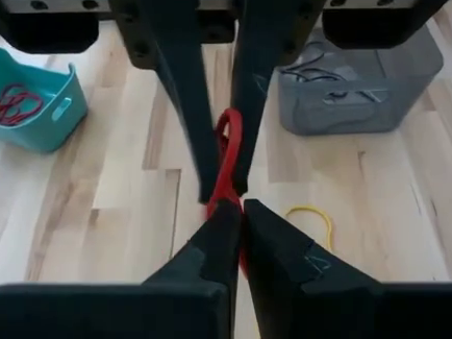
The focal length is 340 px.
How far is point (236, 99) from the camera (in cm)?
11.3
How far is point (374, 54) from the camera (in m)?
0.405
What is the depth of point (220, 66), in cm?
43.1
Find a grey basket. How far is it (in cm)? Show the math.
Pixel: (360, 103)
Opposite edges: (279, 83), (432, 80)
Apparent size = sqrt((432 - 279)^2 + (83 - 80)^2) = 153 px
Real size ≈ 12.6 cm
Depth = focal length * real size / apparent size = 340 * 12.6 / 153 = 28.0 cm
